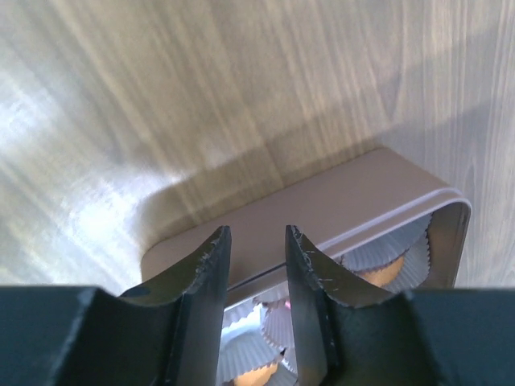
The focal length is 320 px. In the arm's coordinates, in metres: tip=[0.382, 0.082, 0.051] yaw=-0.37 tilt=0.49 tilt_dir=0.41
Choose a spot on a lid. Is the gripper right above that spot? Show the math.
Lid: at (337, 200)
Where the gripper would land: (232, 193)
Offset right in the picture ≈ 0.053 m
Offset up in the picture ≈ -0.001 m
Picture right, in the arm's axes = (cos(yaw), sin(yaw)) = (cos(-0.37), sin(-0.37)) = (0.932, -0.362)
Picture up, in the arm's axes = (-sin(yaw), cos(yaw)) = (0.362, 0.932)
Move = offset right × picture right + offset up × picture up = 0.053 × (0.932, -0.362) + (-0.001) × (0.362, 0.932) = (0.049, -0.020) m
Target = tip + move = (0.382, 0.082) + (0.049, -0.020) = (0.431, 0.062) m
Distance to move = √(0.049² + (-0.020)²) = 0.053 m
Lined up (within 0.02 m)? 0.053 ≥ 0.02, so no
